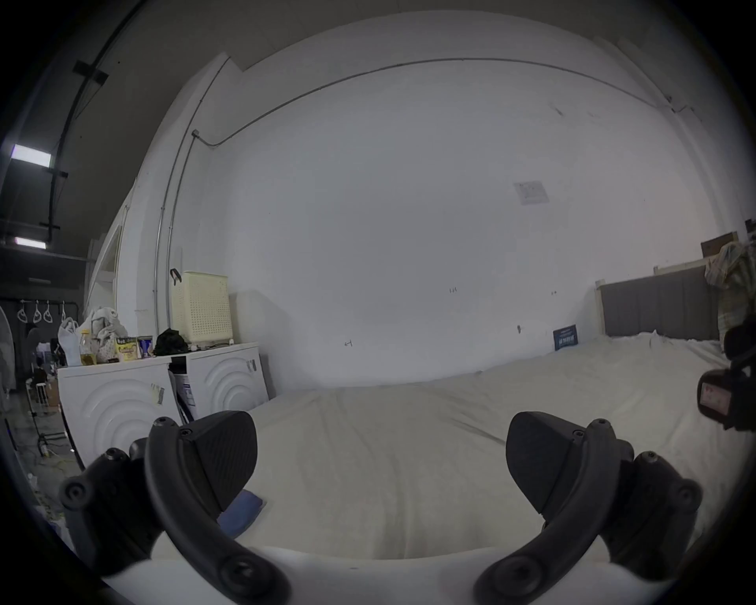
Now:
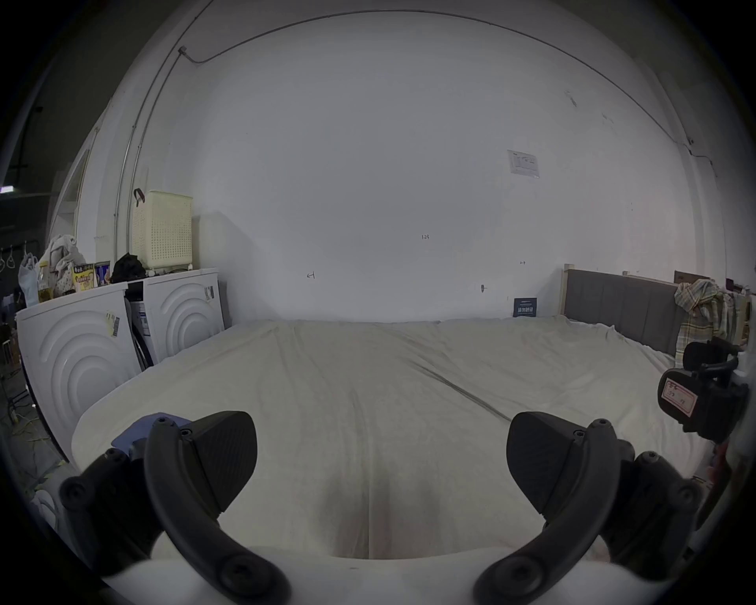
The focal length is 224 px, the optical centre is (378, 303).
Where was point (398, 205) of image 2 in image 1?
[421, 263]
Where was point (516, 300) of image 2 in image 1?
[556, 332]
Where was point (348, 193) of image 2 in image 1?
[372, 261]
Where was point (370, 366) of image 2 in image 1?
[411, 429]
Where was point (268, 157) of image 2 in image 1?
[293, 235]
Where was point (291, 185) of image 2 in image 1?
[318, 259]
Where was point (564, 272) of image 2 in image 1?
[596, 290]
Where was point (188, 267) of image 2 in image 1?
[229, 342]
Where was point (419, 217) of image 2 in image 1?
[444, 272]
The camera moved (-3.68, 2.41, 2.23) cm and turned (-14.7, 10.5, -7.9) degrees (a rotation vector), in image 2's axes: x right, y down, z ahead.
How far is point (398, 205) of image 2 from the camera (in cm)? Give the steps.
Same point in image 1: (421, 263)
Lens distortion: small
Corrected for the turn = (421, 263) rotated by (14.7, -10.5, 7.9) degrees = (391, 205)
Parallax in x = 391 − 398 = -7 px, too small to triangulate
Depth by eye ≈ 113.7 cm
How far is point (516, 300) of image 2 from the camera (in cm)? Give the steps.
Same point in image 1: (556, 332)
Lens distortion: too large to triangulate
Depth by eye ≈ 120.0 cm
